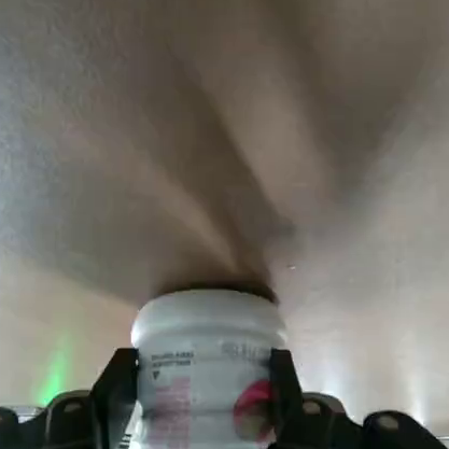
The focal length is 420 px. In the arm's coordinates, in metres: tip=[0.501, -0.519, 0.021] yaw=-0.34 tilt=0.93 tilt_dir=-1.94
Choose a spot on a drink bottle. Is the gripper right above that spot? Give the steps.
Drink bottle: at (205, 398)
Where the gripper would land: (209, 296)
Offset right in the picture ≈ 0.003 m
Offset up in the picture ≈ 0.024 m, after correcting for the viewing angle (in raw pixels, the point is below the landing spot)
Picture right, in the arm's axes = (cos(yaw), sin(yaw)) = (cos(-0.34), sin(-0.34)) = (0.943, -0.333)
Picture up, in the arm's axes = (-sin(yaw), cos(yaw)) = (0.333, 0.943)
Move = offset right × picture right + offset up × picture up = 0.003 × (0.943, -0.333) + 0.024 × (0.333, 0.943) = (0.011, 0.022) m
Target = tip + move = (0.501, -0.519) + (0.011, 0.022) = (0.512, -0.497) m
Distance to move = √(0.011² + 0.022²) = 0.025 m
Lined up (within 0.02 m)? 0.025 ≥ 0.02, so no
